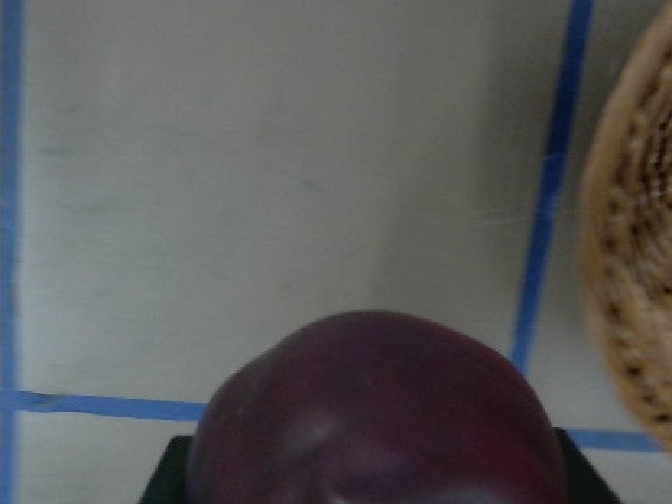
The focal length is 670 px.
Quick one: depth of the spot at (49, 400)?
The spot at (49, 400) sits about 31.2 cm away.
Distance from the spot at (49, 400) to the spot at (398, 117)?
20.5 cm
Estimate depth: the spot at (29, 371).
Somewhere near 30.7 cm.
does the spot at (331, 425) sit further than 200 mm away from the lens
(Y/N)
N
